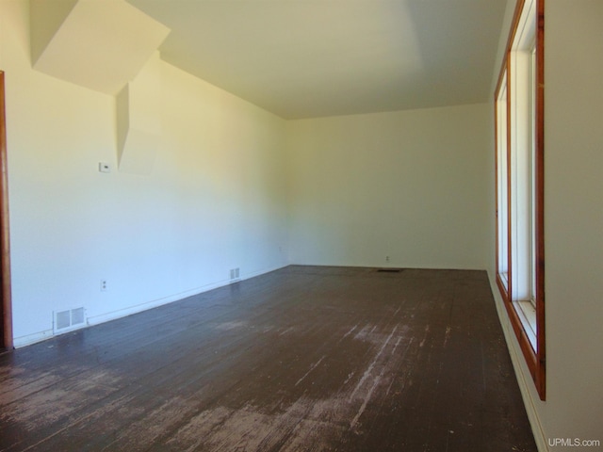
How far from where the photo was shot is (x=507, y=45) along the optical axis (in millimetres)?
2994

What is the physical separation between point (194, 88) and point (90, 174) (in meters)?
1.98

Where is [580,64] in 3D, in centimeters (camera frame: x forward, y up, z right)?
(116, 48, 82)

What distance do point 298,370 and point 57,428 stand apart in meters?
1.32

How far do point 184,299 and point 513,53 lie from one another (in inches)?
164

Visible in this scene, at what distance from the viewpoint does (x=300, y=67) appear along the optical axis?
4754 mm

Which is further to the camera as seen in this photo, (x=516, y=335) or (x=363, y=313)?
(x=363, y=313)

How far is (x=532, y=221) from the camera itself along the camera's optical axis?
9.02ft

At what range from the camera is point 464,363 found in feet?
8.43

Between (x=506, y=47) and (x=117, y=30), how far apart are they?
323 centimetres

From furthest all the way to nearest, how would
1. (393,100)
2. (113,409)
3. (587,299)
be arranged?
(393,100) → (113,409) → (587,299)

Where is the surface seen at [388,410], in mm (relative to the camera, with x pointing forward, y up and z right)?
(1981, -929, 439)

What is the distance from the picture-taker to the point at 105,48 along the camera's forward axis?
3477mm

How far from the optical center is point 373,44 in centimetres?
411

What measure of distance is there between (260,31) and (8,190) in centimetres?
258

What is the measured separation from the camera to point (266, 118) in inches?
277

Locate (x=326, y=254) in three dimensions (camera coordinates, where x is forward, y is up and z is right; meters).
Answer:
(7.66, -0.56, 0.49)

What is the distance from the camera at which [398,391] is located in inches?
86.0

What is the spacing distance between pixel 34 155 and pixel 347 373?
3.03 meters

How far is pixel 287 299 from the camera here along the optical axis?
471cm

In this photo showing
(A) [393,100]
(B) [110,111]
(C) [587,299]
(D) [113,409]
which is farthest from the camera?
(A) [393,100]

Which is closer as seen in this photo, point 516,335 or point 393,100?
point 516,335

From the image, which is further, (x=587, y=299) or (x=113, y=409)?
(x=113, y=409)
